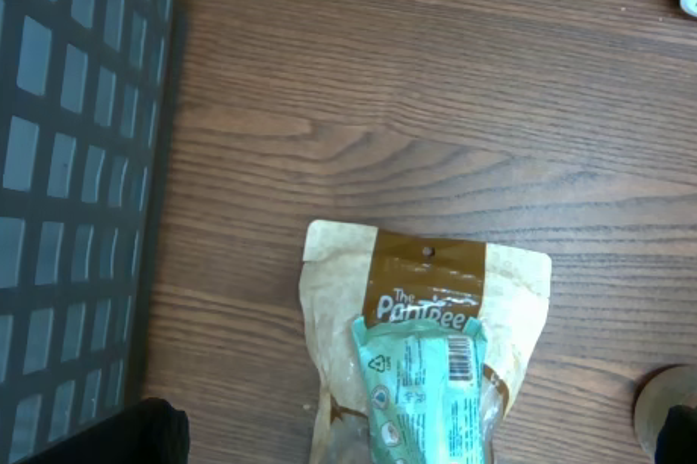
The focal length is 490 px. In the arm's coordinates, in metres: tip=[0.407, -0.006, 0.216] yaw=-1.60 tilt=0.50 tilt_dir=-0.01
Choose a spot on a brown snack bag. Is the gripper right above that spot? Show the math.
Brown snack bag: at (387, 276)
Going straight down, the gripper lands at: (417, 327)
Offset right in the picture ~ -0.019 m
Offset up in the picture ~ 0.028 m
Picture right, in the arm's axes = (cos(yaw), sin(yaw)) = (cos(-1.60), sin(-1.60)) = (-0.029, -1.000)
Picture up, in the arm's axes = (-sin(yaw), cos(yaw)) = (1.000, -0.029)
Move = offset right * picture right + offset up * picture up = -0.019 * (-0.029, -1.000) + 0.028 * (1.000, -0.029) = (0.029, 0.018) m
Goal = tip + move = (0.407, -0.006) + (0.029, 0.018) = (0.436, 0.012) m
Length of the move = sqrt(0.029**2 + 0.018**2) = 0.034 m
Lined up (within 0.02 m)? 0.034 >= 0.02, so no
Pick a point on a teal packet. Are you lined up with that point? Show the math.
Teal packet: at (420, 357)
Going straight down, the gripper lands at: (417, 327)
Offset right in the picture ~ 0.001 m
Offset up in the picture ~ -0.015 m
Picture right, in the arm's axes = (cos(yaw), sin(yaw)) = (cos(-1.60), sin(-1.60)) = (-0.029, -1.000)
Picture up, in the arm's axes = (-sin(yaw), cos(yaw)) = (1.000, -0.029)
Move = offset right * picture right + offset up * picture up = 0.001 * (-0.029, -1.000) + (-0.015) * (1.000, -0.029) = (-0.015, -0.001) m
Goal = tip + move = (0.407, -0.006) + (-0.015, -0.001) = (0.392, -0.007) m
Length of the move = sqrt((-0.015)**2 + (-0.001)**2) = 0.015 m
Lined up (within 0.02 m)? 0.015 < 0.02, so yes
